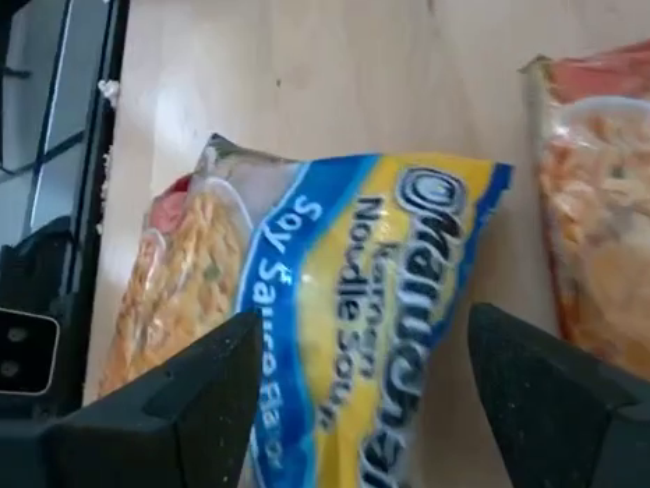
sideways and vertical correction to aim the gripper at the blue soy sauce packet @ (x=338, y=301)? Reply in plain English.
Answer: Translate 0.007 m to the left and 0.002 m up.
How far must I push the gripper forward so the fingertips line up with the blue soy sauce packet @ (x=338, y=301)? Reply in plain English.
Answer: About 0.009 m, forward only.
